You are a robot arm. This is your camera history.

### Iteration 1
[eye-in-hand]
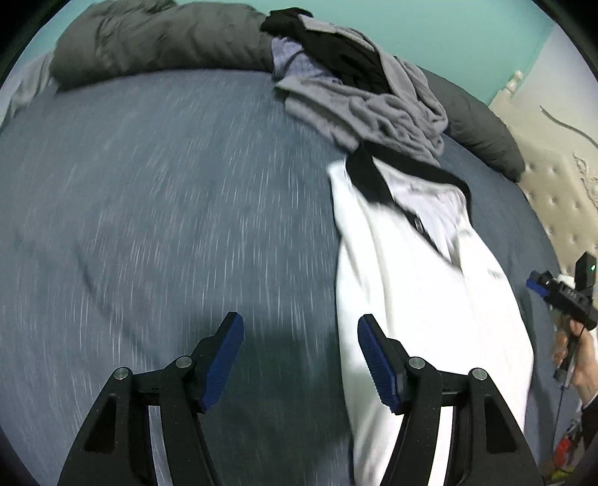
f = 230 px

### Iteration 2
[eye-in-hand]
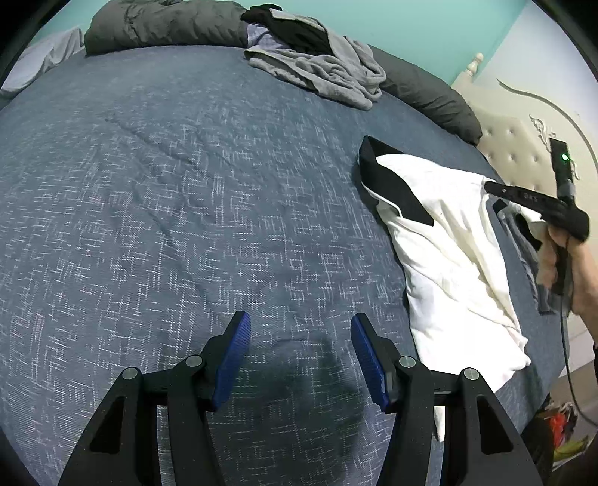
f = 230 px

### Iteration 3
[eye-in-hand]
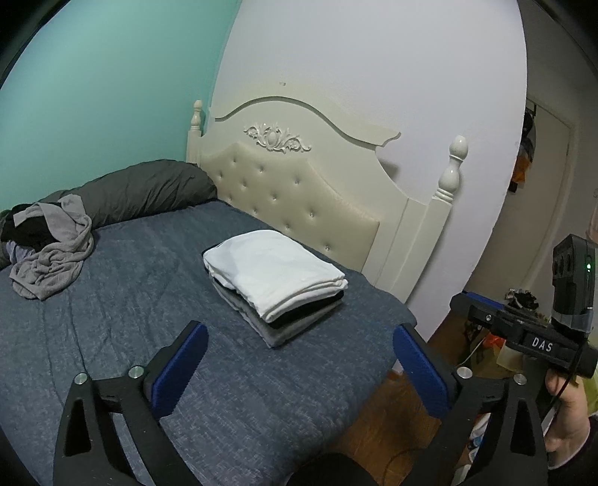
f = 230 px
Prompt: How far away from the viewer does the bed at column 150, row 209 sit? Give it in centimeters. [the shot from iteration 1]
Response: 18 centimeters.

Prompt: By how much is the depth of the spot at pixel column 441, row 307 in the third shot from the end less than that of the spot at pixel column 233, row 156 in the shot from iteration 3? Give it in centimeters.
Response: 86 centimeters.

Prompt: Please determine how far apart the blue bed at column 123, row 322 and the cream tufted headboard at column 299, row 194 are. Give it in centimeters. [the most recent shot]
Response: 79 centimeters.

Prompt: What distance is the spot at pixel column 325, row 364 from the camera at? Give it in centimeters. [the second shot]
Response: 16 centimeters.

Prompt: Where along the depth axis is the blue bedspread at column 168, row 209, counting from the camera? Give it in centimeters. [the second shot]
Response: 18 centimeters.

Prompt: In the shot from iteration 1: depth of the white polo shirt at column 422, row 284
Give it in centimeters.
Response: 21 centimeters.

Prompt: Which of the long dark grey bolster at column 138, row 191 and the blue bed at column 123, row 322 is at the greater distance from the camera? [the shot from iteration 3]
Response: The long dark grey bolster.

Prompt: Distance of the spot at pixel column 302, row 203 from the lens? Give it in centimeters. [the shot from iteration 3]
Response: 92 centimeters.

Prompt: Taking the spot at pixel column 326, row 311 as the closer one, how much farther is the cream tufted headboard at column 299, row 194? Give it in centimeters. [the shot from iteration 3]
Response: 31 centimeters.

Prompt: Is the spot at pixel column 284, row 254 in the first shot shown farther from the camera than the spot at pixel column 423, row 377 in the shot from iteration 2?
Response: Yes.

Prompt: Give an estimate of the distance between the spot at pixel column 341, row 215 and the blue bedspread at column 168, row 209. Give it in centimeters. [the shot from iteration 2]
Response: 18 centimeters.

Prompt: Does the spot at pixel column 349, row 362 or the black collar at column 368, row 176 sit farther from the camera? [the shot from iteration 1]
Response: The black collar at column 368, row 176.

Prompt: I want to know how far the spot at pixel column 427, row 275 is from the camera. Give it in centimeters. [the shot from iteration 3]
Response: 81 centimeters.

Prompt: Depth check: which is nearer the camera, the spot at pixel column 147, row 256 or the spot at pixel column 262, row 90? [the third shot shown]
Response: The spot at pixel column 147, row 256.

